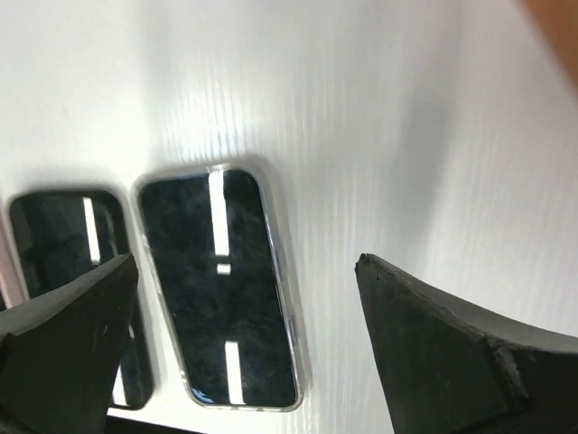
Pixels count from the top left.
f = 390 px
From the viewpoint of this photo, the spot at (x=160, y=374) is 248 mm away.
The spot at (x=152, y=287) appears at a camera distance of 229 mm.
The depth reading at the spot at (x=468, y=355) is 78 mm.
